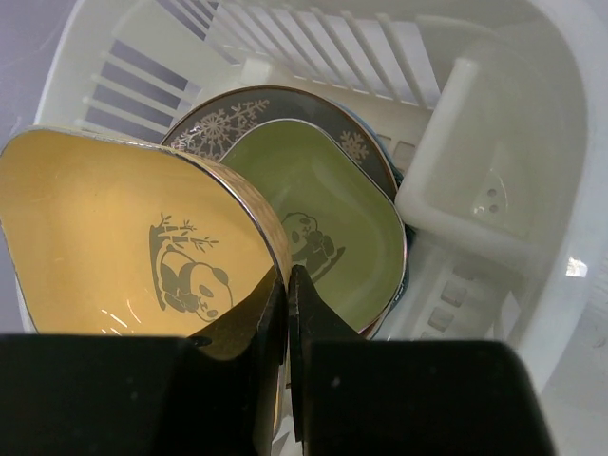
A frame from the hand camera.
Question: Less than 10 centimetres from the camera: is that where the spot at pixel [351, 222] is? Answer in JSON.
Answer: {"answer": false}

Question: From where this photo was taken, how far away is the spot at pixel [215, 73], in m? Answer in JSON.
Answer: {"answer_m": 0.392}

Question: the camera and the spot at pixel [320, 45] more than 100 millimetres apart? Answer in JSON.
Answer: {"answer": true}

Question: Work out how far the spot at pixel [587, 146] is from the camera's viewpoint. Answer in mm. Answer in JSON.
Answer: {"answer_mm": 114}

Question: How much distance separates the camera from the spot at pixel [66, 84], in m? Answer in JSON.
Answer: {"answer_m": 0.322}

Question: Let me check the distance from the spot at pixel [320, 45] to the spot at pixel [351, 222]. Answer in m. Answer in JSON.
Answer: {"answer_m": 0.126}

